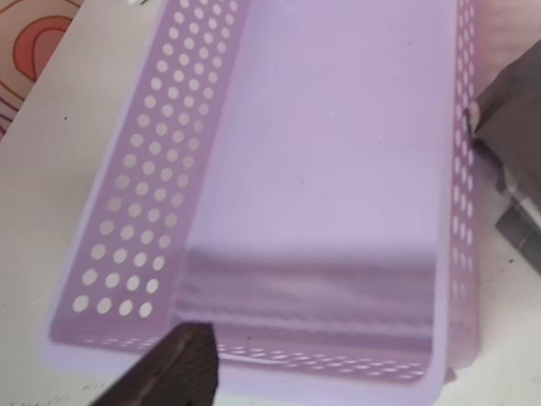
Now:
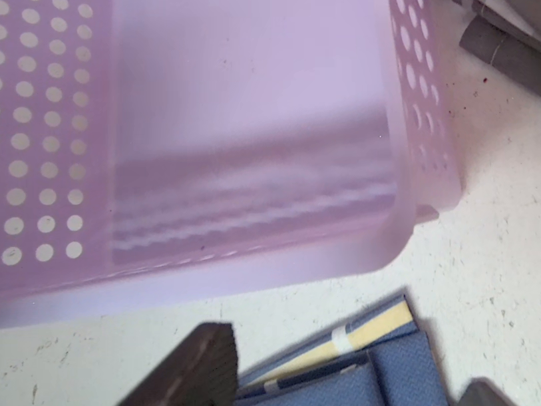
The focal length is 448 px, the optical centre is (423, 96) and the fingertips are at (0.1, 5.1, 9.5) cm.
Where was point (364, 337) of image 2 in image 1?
out of view
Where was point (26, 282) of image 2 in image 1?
[107, 331]
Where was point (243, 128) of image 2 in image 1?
[304, 243]
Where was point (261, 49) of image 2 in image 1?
[332, 181]
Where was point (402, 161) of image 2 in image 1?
[441, 330]
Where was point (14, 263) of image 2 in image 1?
[103, 312]
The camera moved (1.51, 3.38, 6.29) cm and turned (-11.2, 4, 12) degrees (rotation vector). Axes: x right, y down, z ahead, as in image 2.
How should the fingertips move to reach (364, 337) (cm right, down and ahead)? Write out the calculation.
Same point in image 1: out of view, so can't triangulate
Estimated depth ≈ 20.9 cm
Right of the camera ≈ -2.8 cm
Down from the camera ≈ 10.5 cm
From the fingertips = (right, down, depth) − fingertips = (-2.8, 10.5, 20.9) − (0.1, 5.1, 9.5) = (-2.9, 5.4, 11.4) cm
Between the fingers? no
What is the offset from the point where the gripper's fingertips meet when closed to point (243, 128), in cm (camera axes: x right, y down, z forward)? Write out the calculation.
Same point in image 1: (304, 243)
Lens distortion: small
Without the rotation = (304, 243) rotated by (11.2, -4, -12) degrees = (300, 177)
Shift in x = 300 − 243 = 57 px
Pixels from centre = 300 − 423 = -123 px
Depth = (focal length × move right − pixels from centre × move ahead) ÷ shift = (448 × 1.51 − (-123) × 6.29) ÷ 57 = (676.48 − (-773.67)) ÷ 57 = 1450.15 ÷ 57 = 25.4 cm
Right of the camera = (x − centre x) × depth ÷ focal length = (243 − 423) × 25.4 ÷ 448 = -10.2 cm
Down from the camera = (y − centre y) × depth ÷ focal length = (128 − 96) × 25.4 ÷ 448 = 1.8 cm
From the fingertips = (right, down, depth) − fingertips = (-10.2, 1.8, 25.4) − (0.1, 5.1, 9.5) = (-10.3, -3.3, 15.9) cm
Between the fingers? no
